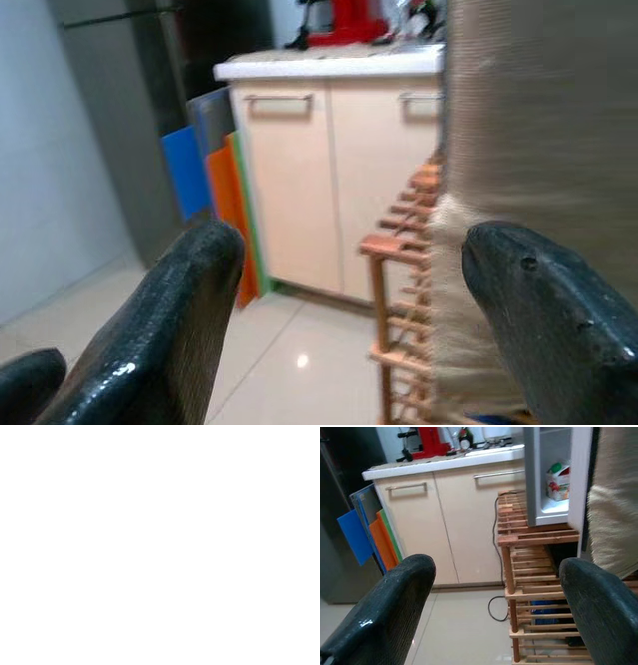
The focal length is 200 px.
- Quick one: depth of the red machine at [432, 441]? Answer in centimeters.
- I'd estimate 112.3 cm.
- Depth-wise, which is further back, the spot at pixel [564, 654] or the green-topped carton at [558, 481]?
- The spot at pixel [564, 654] is more distant.
- Looking at this photo, what's the depth of the spot at pixel [519, 518]? Answer in centimeters.
- Estimated at 62.9 cm.
- Looking at this photo, would you say the spot at pixel [507, 554] is nearer to the camera than the spot at pixel [405, 510]? (Y/N)
- Y.
- distance from camera to the spot at pixel [500, 607]? Answer in centimeters.
- Roughly 110.1 cm.
